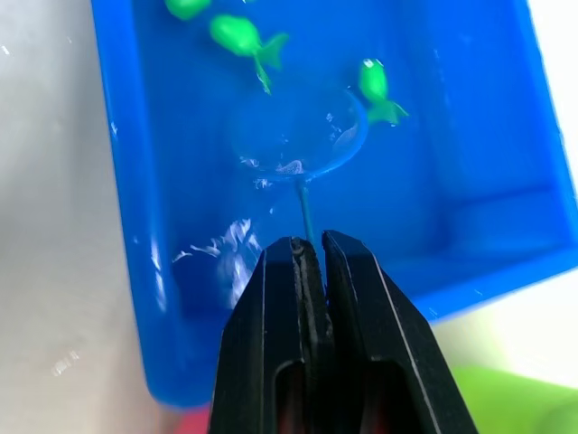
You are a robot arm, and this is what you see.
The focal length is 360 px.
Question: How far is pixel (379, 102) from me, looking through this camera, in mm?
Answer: 197 millimetres

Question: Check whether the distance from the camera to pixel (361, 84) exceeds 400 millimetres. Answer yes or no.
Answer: no

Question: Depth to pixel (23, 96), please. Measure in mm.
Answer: 156 millimetres

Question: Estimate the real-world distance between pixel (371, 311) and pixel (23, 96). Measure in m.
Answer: 0.177 metres

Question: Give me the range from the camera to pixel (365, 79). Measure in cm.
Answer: 18.9 centimetres

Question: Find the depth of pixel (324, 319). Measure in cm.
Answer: 6.6 centimetres

